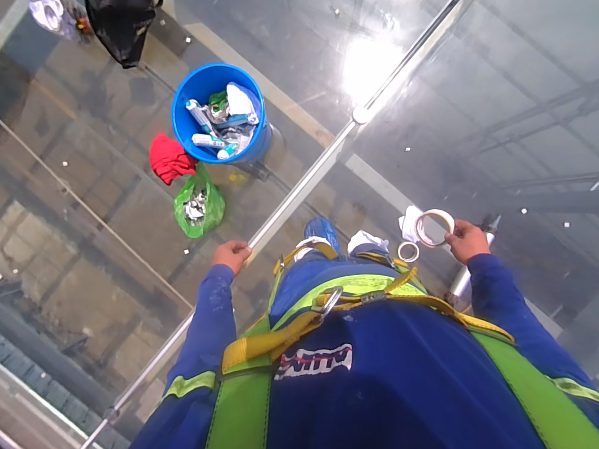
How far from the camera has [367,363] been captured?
0.257m

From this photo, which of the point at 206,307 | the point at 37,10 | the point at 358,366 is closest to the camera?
the point at 358,366

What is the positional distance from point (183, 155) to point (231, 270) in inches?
30.43

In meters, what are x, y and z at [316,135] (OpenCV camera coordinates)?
(0.116, -0.589, 1.917)

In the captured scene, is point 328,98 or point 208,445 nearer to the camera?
point 208,445

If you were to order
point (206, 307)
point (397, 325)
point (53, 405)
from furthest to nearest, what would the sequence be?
point (53, 405) → point (206, 307) → point (397, 325)

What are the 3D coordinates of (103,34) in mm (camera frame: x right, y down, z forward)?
(-883, -858, 1303)

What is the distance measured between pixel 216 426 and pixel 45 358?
2.709 meters

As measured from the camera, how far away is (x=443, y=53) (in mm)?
1439

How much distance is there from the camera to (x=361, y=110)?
1414 millimetres

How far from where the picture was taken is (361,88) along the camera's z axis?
4.711 ft

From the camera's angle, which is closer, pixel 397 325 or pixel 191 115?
pixel 397 325

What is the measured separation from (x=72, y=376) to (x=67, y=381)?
58mm

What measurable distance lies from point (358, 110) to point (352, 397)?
4.597 ft

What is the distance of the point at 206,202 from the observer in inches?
51.18

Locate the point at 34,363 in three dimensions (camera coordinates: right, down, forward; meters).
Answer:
(-1.889, 0.994, 2.058)

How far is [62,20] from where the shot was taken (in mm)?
1278

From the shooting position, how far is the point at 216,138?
123.1 cm

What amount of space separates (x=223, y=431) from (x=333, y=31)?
63.43 inches

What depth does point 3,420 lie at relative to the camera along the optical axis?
1.884 metres

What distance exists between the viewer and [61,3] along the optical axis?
48.90 inches

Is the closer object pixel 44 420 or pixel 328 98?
pixel 328 98

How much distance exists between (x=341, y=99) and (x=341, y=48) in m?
0.243
